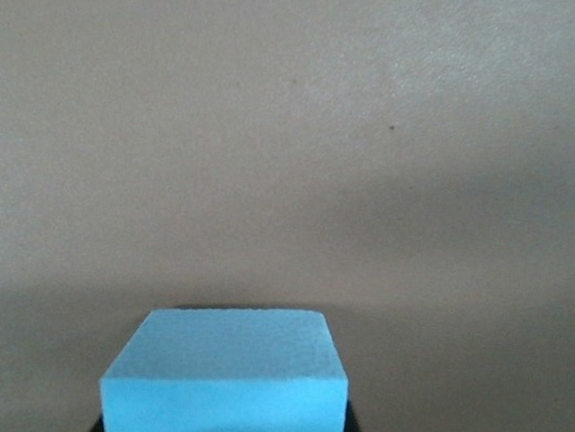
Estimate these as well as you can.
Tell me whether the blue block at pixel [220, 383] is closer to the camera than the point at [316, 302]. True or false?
true
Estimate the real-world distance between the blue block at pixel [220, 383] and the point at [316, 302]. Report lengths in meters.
0.067 m
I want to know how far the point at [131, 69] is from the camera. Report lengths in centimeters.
16.9 cm from the camera.
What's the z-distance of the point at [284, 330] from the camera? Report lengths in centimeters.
15.1 cm or so.
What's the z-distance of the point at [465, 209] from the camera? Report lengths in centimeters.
The point at [465, 209] sits about 18.1 cm away.
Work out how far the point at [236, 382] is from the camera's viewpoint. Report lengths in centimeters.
I'd say 11.6 cm.
